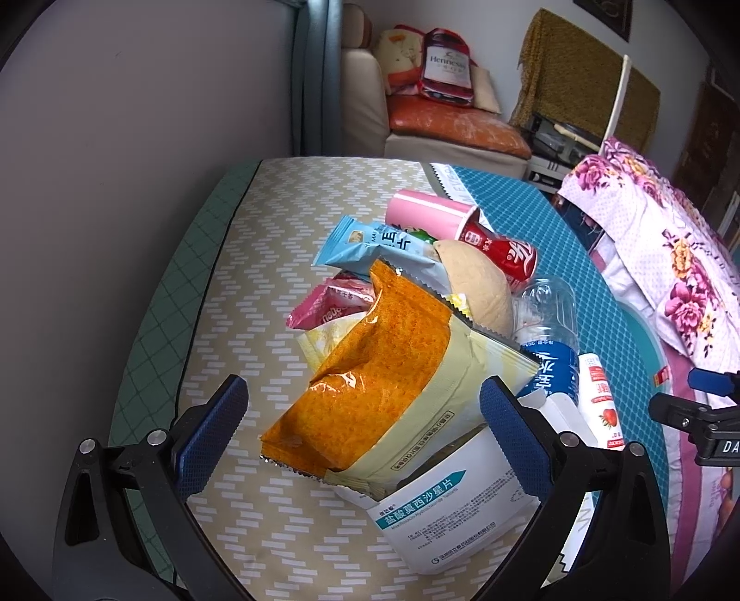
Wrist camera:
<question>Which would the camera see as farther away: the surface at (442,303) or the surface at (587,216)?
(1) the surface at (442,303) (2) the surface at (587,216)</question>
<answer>2</answer>
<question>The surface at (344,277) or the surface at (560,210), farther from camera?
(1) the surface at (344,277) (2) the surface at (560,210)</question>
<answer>2</answer>
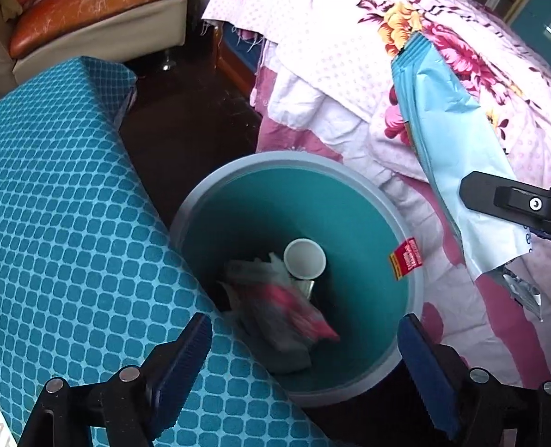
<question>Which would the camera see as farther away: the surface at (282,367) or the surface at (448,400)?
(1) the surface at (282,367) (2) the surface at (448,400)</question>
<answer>1</answer>
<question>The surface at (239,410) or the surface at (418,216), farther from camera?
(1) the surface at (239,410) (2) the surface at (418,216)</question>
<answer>2</answer>
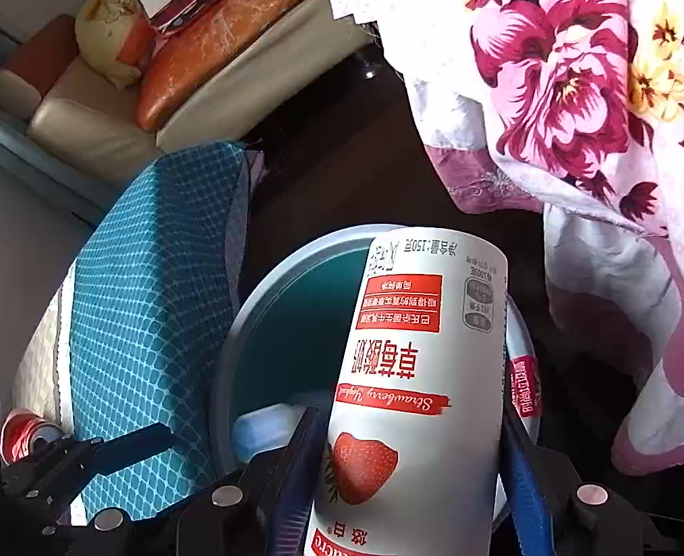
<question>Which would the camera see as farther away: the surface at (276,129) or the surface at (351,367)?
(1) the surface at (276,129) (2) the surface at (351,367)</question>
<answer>1</answer>
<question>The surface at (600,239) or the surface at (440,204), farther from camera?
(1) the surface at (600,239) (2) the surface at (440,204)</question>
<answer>2</answer>
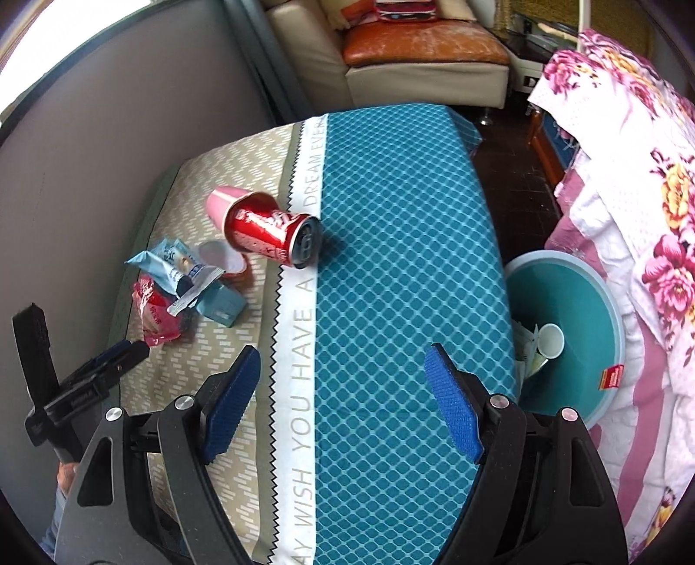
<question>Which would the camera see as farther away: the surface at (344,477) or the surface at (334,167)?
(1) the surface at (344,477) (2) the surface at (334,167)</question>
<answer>2</answer>
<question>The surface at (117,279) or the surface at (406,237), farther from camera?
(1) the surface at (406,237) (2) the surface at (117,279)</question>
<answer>2</answer>
